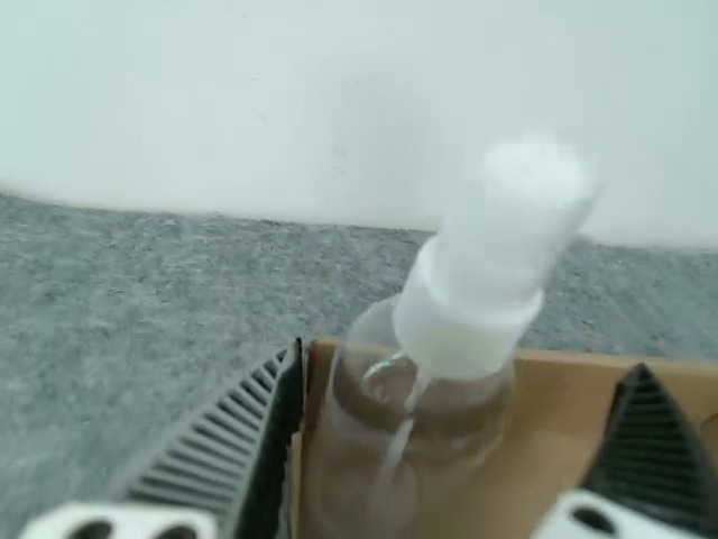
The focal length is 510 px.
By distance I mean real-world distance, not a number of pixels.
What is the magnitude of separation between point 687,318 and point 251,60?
293mm

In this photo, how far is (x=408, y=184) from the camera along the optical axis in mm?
332

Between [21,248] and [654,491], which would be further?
[21,248]

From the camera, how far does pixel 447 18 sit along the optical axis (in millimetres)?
257

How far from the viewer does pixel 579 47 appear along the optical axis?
0.270 m

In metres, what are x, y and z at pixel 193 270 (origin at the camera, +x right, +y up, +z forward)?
(-0.091, 0.001, 0.282)

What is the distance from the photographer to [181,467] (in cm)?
8.0

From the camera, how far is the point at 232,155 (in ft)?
0.996

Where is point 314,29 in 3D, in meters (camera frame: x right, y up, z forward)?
(-0.021, 0.123, 0.257)

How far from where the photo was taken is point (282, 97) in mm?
281

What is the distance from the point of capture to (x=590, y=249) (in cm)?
33.9

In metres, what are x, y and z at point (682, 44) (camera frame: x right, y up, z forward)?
(0.172, 0.121, 0.267)

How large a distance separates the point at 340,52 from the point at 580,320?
0.203 metres

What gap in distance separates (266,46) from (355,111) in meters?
0.060

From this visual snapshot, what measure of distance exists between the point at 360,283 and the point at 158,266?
0.369 ft

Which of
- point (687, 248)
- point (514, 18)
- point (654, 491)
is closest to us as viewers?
point (654, 491)

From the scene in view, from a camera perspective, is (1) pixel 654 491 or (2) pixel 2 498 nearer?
(1) pixel 654 491

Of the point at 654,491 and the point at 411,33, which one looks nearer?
the point at 654,491

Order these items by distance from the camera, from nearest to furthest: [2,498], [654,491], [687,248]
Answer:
1. [654,491]
2. [2,498]
3. [687,248]

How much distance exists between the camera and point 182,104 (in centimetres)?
28.0

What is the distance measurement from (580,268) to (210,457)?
296 millimetres

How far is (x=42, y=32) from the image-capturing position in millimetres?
247

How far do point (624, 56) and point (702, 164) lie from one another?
4.21 inches
